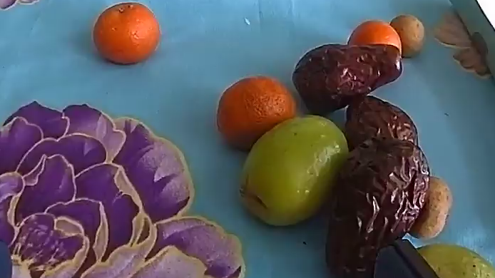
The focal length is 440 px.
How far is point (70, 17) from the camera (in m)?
0.294
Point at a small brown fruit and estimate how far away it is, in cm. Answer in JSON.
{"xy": [409, 28], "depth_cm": 23.9}
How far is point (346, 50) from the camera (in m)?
0.206
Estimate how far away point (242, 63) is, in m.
0.251
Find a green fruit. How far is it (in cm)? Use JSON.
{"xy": [290, 170], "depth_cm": 16.1}
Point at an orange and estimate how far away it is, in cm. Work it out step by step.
Pixel: (128, 31)
Opposite edges: (93, 33), (159, 33)
Span in the image = 159 - 93 = 66 px
Physical span ≈ 3.9 cm
Distance from the camera = focal length * physical span / span in the image = 440 * 3.9 / 66 = 26.0 cm
